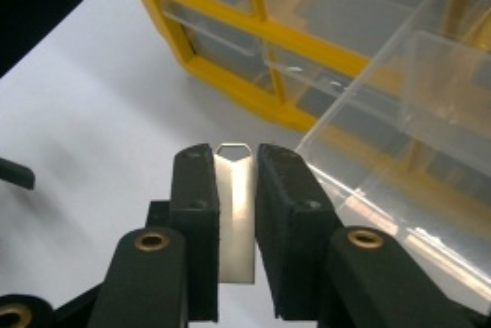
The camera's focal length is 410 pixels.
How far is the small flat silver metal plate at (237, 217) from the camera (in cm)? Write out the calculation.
Physical size ≈ 3.3 cm
Opposite edges: (235, 142), (235, 282)
Size in the image = 282 - 142 = 140 px
Distance from the camera = focal length * physical size / size in the image = 410 * 3.3 / 140 = 9.7 cm
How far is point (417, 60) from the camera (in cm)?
16.3
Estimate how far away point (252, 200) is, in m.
0.097
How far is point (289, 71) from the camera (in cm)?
29.3
